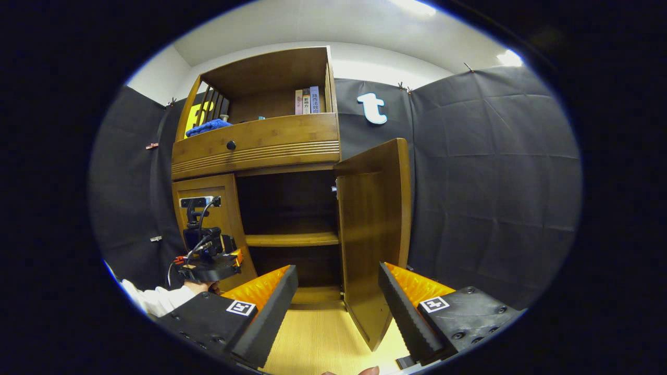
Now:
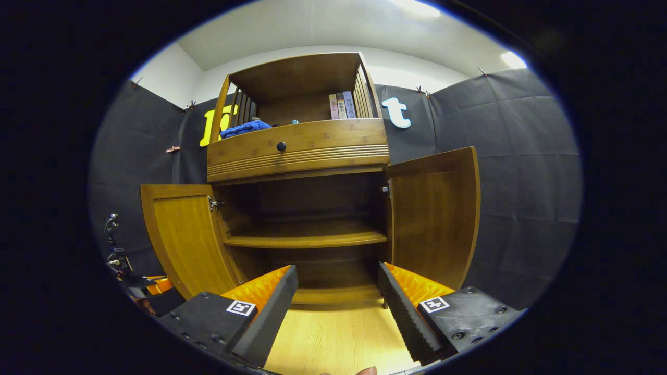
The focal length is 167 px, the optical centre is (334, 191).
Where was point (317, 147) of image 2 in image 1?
[265, 145]
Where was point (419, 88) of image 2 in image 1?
[400, 84]
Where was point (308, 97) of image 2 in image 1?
[279, 92]
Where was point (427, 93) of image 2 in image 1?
[409, 89]
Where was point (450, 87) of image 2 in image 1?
[433, 83]
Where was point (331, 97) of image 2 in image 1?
[297, 92]
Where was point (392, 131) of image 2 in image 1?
[365, 127]
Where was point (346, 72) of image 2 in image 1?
[315, 67]
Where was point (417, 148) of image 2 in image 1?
hidden
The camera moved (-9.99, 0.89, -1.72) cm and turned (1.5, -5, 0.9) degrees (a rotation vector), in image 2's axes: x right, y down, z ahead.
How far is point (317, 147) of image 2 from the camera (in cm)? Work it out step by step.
Match in image 1: (265, 145)
Lens distortion: too large to triangulate
Depth ≈ 42.5 cm
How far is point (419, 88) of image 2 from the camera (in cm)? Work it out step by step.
Match in image 1: (400, 84)
Lens distortion: too large to triangulate
Depth ≈ 100.6 cm
